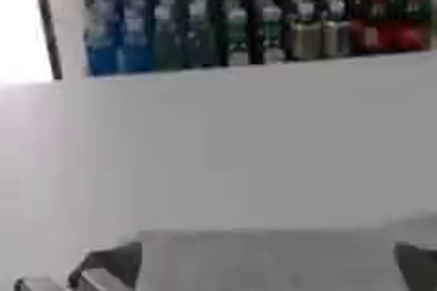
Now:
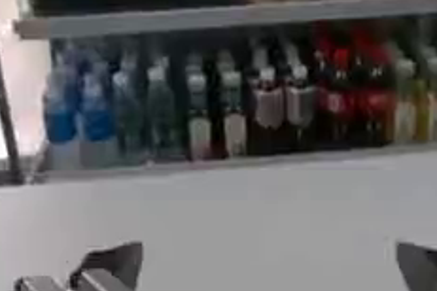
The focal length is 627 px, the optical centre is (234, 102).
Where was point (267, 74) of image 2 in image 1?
[306, 8]
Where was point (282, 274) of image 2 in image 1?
[409, 136]
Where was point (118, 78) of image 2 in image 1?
[159, 12]
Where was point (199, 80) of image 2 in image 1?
[240, 14]
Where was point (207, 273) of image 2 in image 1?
[339, 135]
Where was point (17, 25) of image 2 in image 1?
out of view
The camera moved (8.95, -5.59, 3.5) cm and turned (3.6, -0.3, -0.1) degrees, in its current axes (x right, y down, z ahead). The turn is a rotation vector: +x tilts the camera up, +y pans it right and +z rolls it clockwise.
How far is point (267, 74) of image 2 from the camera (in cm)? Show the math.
In image 1: (306, 8)
Lens distortion: small
With the camera's turn undone = (306, 8) rotated by (-3.6, 0.3, 0.1) degrees = (309, 48)
Parallax in x = 309 - 267 = 42 px
Pixels from centre = 309 - 234 = 75 px
Depth = (focal length * move right - pixels from centre * move ahead) / parallax = (627 * 8.95 - 75 * 3.5) / 42 = (5611.65 - 262.5) / 42 = 5349.15 / 42 = 127.4 cm
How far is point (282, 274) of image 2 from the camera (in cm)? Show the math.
In image 1: (409, 136)
Lens distortion: small
With the camera's turn undone = (409, 136) rotated by (-3.6, 0.3, 0.1) degrees = (413, 176)
Parallax in x = 413 - 282 = 131 px
Pixels from centre = 413 - 234 = 179 px
Depth = (focal length * move right - pixels from centre * move ahead) / parallax = (627 * 8.95 - 179 * 3.5) / 131 = (5611.65 - 626.5) / 131 = 4985.15 / 131 = 38.1 cm
